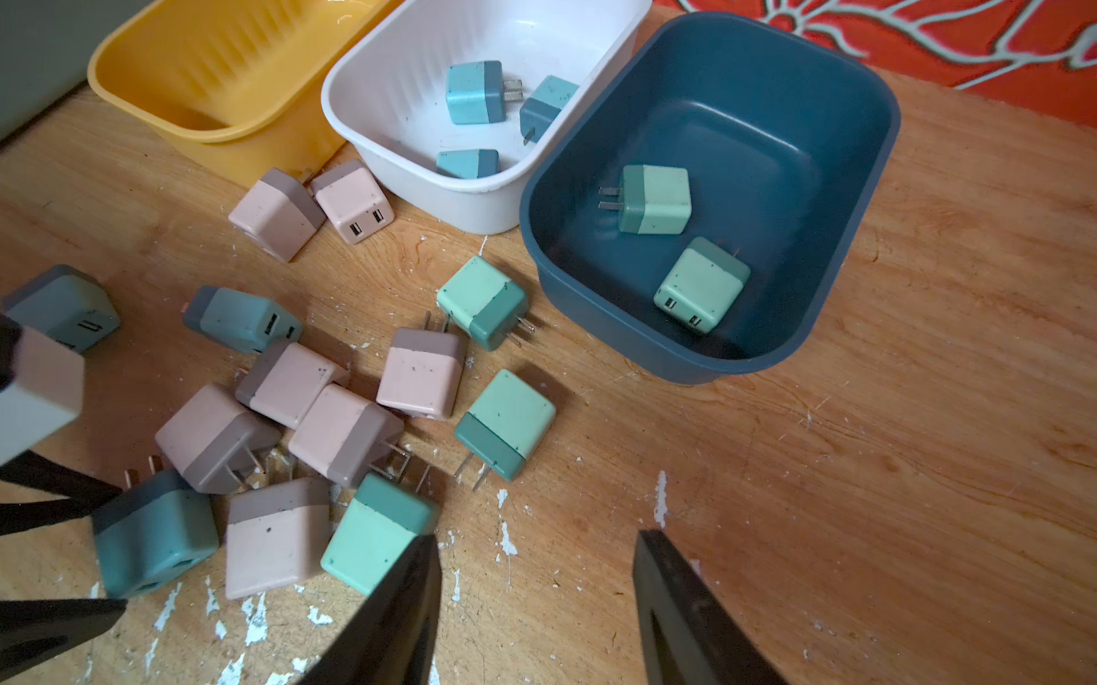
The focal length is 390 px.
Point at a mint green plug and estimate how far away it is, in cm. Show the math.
Pixel: (706, 279)
Edges: (679, 320), (725, 252)
Apparent size = sqrt((725 - 679)**2 + (320 - 252)**2) = 82 px
True size ~ 4.9 cm
Distance from the camera = focal length * true size / apparent size = 390 * 4.9 / 82 = 23.3 cm
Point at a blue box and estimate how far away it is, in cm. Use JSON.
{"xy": [737, 103], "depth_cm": 31.3}
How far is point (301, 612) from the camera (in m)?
0.202
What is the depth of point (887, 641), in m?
0.194
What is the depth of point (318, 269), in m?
0.282
